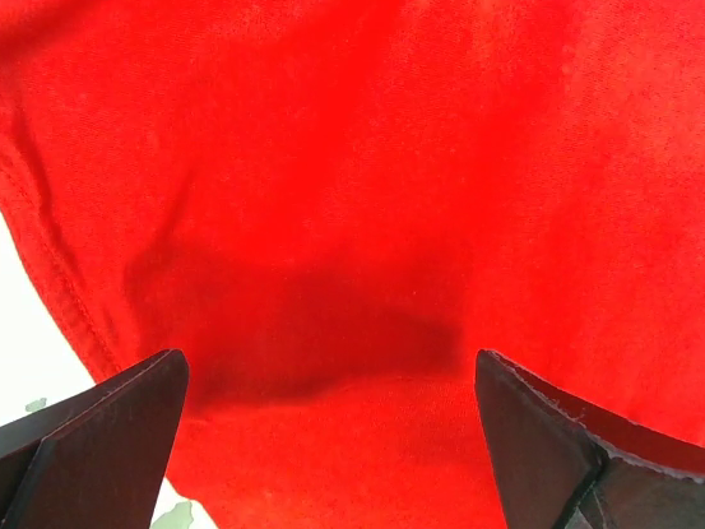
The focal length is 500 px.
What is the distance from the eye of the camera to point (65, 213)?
14.9 cm

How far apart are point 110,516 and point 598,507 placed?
92 mm

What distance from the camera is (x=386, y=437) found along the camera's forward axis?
7.11 inches

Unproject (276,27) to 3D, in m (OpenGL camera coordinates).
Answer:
(-0.021, 0.064, -0.134)

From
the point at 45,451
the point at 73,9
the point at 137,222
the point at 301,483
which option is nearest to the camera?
the point at 45,451

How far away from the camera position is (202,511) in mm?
187

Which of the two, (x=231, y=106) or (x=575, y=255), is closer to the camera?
(x=231, y=106)

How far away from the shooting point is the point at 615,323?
0.571 feet

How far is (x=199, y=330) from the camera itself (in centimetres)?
16.4

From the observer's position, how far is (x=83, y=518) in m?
0.090

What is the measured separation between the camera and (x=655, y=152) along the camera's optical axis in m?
0.157

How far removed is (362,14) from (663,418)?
17.9 cm

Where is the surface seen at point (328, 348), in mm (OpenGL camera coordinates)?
(-8, -29, -169)

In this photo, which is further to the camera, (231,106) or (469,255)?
(469,255)

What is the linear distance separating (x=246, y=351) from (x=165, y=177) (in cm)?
6.2

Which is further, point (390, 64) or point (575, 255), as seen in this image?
point (575, 255)

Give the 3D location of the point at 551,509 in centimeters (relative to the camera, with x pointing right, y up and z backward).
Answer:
(3.8, -4.7, -9.2)

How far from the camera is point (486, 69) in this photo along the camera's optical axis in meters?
0.145

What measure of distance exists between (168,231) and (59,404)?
67 millimetres

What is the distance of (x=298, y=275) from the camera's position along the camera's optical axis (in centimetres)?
16.2

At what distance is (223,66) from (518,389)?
114 millimetres

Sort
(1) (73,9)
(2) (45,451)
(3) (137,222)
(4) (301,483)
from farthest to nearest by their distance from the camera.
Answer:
(4) (301,483), (3) (137,222), (1) (73,9), (2) (45,451)

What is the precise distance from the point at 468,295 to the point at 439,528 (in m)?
0.098
